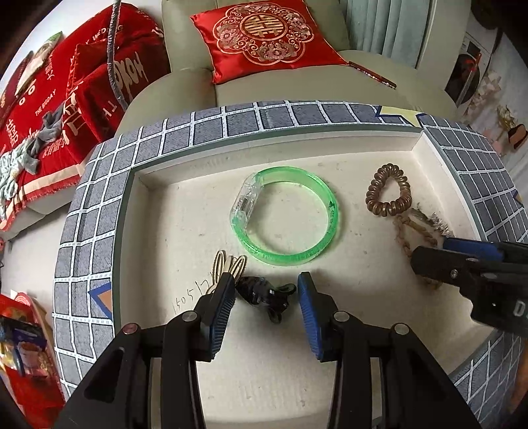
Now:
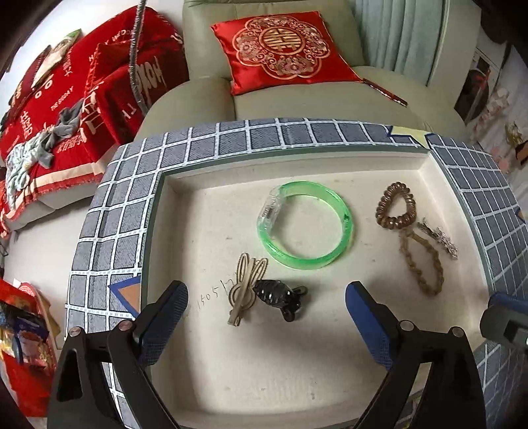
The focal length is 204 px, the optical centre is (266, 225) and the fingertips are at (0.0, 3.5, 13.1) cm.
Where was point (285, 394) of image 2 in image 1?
[273, 402]
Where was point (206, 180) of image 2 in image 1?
[178, 173]
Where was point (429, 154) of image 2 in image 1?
[422, 134]
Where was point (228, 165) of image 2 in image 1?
[201, 154]
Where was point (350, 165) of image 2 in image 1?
[336, 147]
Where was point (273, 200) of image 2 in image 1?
[248, 189]
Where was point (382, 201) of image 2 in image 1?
[373, 185]
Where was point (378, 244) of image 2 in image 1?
[369, 233]
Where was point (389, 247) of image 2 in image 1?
[383, 237]
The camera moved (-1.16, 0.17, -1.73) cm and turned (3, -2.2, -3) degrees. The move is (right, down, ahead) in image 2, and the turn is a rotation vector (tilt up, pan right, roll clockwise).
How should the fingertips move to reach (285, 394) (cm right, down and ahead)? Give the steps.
In image 1: (273, 402)
Lens distortion: too large to triangulate
Depth ≈ 10.7 cm
Right of the camera ≈ 1.3 cm
Down from the camera ≈ 12.0 cm
Offset = (right, down, depth) − fingertips = (1.3, 12.0, 10.7) − (0.0, 3.5, 13.1) = (1.3, 8.5, -2.4) cm
Would closing now pinch that exact spot? no
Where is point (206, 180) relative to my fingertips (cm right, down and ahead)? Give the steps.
In image 1: (178, 173)
Lens distortion: too large to triangulate
Depth ≈ 18.4 cm
Right of the camera ≈ -5.7 cm
Down from the camera ≈ -4.2 cm
Offset = (right, down, depth) − fingertips = (-5.7, -4.2, 18.4) − (0.0, 3.5, 13.1) = (-5.7, -7.7, 5.3) cm
Would closing now pinch that exact spot? no
